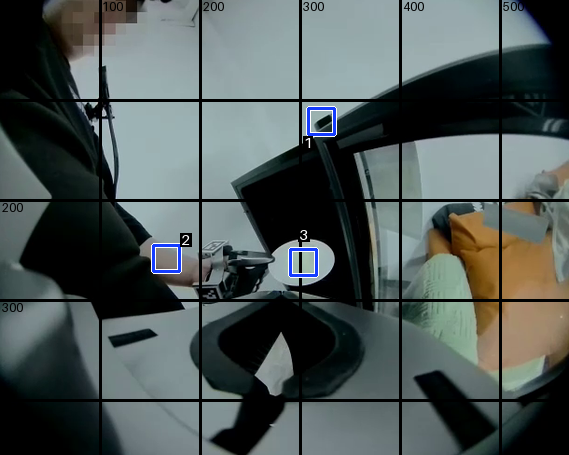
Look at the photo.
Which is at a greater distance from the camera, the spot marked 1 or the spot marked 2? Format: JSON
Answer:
{"value": "spot marked 2"}
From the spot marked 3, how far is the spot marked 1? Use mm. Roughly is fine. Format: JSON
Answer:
{"value_mm": 269}
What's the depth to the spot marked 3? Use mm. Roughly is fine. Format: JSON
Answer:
{"value_mm": 313}
